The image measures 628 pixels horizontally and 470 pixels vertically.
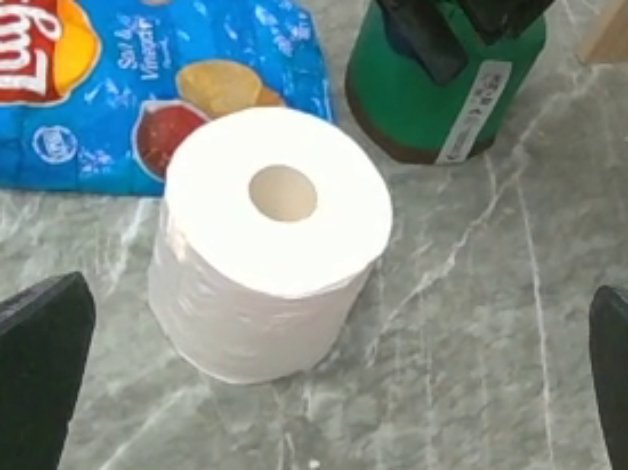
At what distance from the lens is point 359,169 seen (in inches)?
18.20

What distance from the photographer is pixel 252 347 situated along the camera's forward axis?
45.8 centimetres

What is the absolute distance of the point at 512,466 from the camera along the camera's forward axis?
1.645ft

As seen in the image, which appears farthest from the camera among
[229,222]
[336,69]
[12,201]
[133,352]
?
[336,69]

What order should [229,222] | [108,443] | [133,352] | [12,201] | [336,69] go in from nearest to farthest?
[229,222] → [108,443] → [133,352] → [12,201] → [336,69]

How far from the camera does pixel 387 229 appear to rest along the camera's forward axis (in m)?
0.445

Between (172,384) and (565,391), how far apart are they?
0.233m

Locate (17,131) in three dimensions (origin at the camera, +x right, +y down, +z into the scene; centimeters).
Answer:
(-16.5, -5.9, 50.9)

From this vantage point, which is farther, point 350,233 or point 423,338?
point 423,338

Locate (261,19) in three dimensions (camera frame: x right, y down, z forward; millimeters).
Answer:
(-35, -145, 598)

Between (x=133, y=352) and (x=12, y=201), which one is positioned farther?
(x=12, y=201)

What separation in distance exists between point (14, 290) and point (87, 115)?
0.110 meters

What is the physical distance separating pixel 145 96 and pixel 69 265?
4.42 inches

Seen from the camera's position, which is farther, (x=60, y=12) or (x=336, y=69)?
(x=336, y=69)

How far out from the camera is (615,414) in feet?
0.431

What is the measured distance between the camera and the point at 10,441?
12.1 centimetres

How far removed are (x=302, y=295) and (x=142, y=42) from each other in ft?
0.778

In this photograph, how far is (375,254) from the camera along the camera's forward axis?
0.434m

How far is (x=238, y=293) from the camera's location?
0.418 metres

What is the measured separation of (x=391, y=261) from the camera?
0.560 metres

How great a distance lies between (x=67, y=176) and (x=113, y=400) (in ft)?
0.440

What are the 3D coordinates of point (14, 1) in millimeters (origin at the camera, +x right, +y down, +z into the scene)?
(-181, -143, 549)
